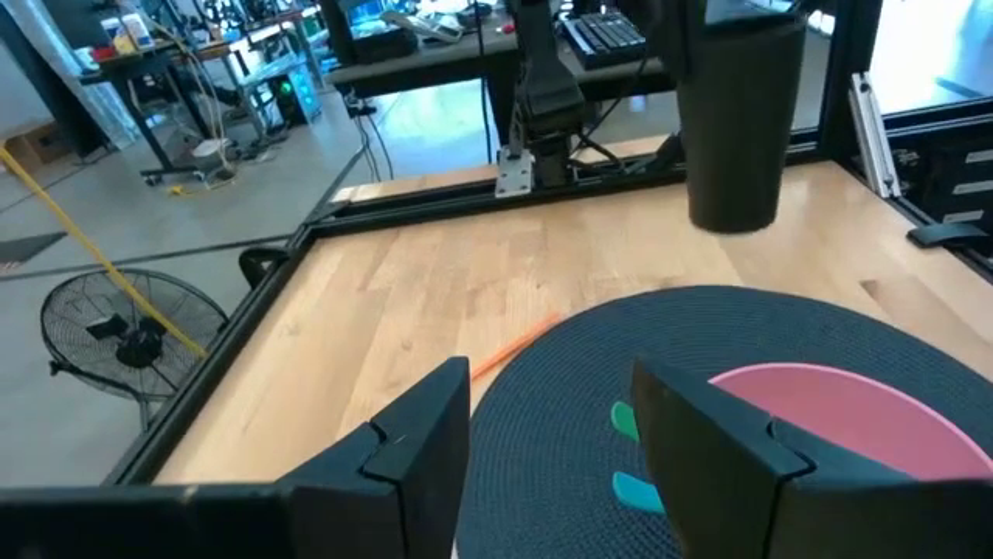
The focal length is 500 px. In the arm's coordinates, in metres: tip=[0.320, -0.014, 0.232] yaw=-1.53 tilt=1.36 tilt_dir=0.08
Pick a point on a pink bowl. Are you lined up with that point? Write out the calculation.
Pink bowl: at (857, 412)
Where the gripper would land if lowered vertically: below the image
Offset right in the image ≈ 0.169 m
Offset up in the image ≈ 0.125 m
Image right, in the arm's axes = (cos(yaw), sin(yaw)) = (cos(-1.53), sin(-1.53)) = (0.041, -0.999)
Image up, in the arm's axes = (-sin(yaw), cos(yaw)) = (0.999, 0.041)
Move = offset right × image right + offset up × image up = 0.169 × (0.041, -0.999) + 0.125 × (0.999, 0.041) = (0.132, -0.164) m
Target = tip + move = (0.320, -0.014) + (0.132, -0.164) = (0.452, -0.178) m
Distance to move = √(0.132² + (-0.164)²) = 0.211 m
Lined up (within 0.02 m)? 0.211 ≥ 0.02, so no
